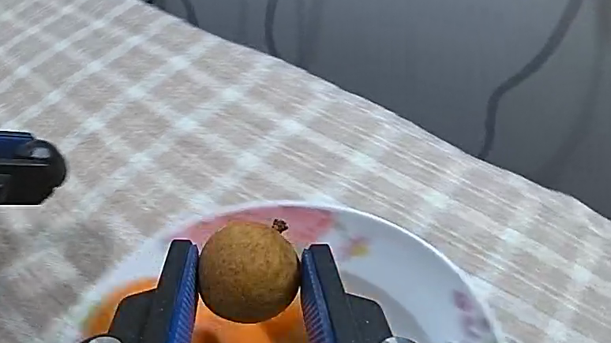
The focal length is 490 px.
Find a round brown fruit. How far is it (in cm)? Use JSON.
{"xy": [246, 271], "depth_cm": 11.2}
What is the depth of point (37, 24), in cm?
39.8
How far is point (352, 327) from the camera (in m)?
0.085
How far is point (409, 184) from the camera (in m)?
0.261
